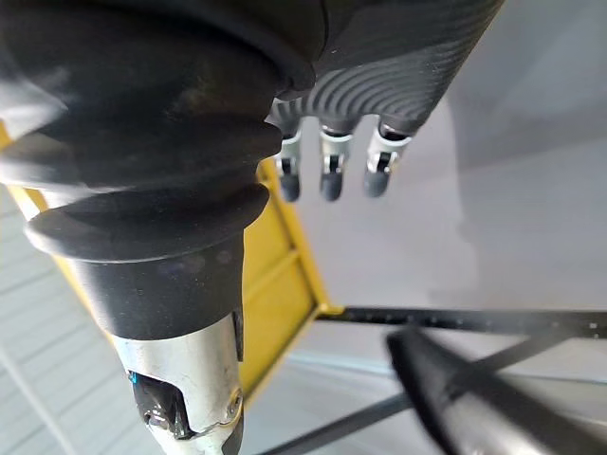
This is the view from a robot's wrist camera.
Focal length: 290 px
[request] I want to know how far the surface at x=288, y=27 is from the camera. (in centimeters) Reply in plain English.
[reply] The surface at x=288, y=27 has a depth from the camera of 4.9 cm.
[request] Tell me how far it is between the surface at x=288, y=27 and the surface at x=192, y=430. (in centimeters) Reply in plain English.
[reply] The distance from the surface at x=288, y=27 to the surface at x=192, y=430 is 9.8 cm.
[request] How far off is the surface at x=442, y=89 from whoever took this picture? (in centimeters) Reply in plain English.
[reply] The distance between the lens and the surface at x=442, y=89 is 8.6 cm.
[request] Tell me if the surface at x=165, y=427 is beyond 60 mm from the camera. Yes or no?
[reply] Yes.
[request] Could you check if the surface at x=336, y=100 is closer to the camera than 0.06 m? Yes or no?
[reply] No.
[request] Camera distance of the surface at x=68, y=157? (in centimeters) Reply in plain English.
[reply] The distance from the camera to the surface at x=68, y=157 is 4.5 cm.
